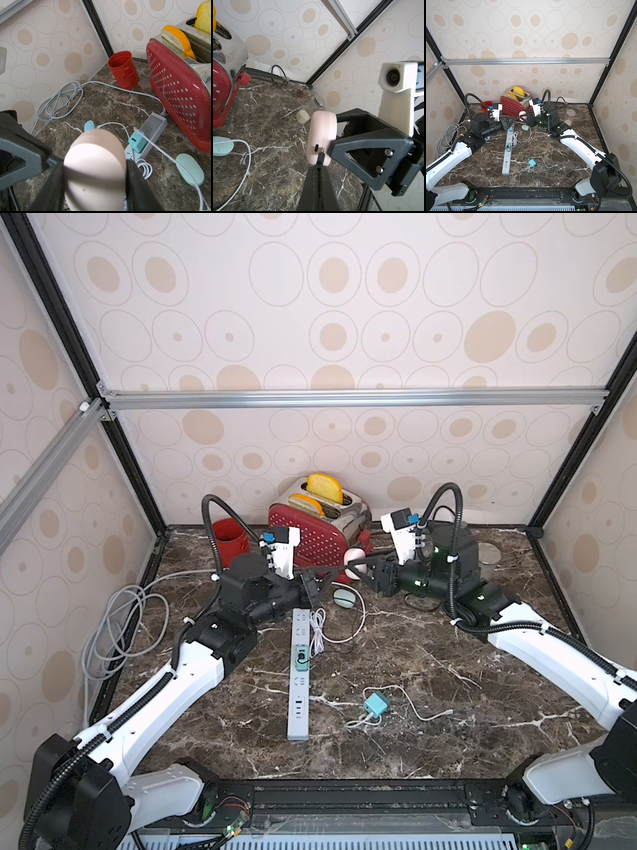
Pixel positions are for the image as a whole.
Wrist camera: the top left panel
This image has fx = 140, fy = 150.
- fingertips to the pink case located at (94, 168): 1.6 cm
